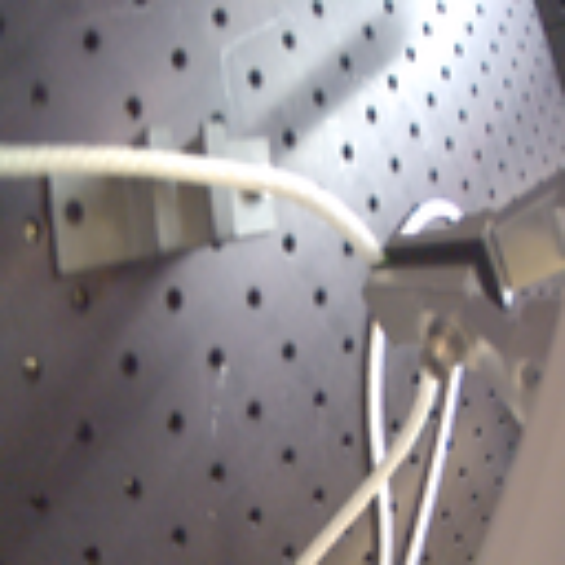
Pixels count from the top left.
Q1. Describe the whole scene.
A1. A grey metal board covered in small round holes fills most of the view, with a bright patch of light toward the upper right. A stepped metal bracket sits on the board at the left, and a pale cable passes in front of it to a metal fixture on the right. More white cables hang below that fixture, and the image is somewhat blurry.

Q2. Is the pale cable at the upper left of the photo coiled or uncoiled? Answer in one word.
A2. Uncoiled

Q3. The point at pixel x=165, y=209 is how far from pixel x=59, y=403 (cm)? Number only.
A3. 6.2

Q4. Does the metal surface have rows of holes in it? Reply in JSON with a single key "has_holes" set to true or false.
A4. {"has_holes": true}

Q5. The point at pixel x=165, y=209 — depth (cm)? Number only.
A5. 13.4

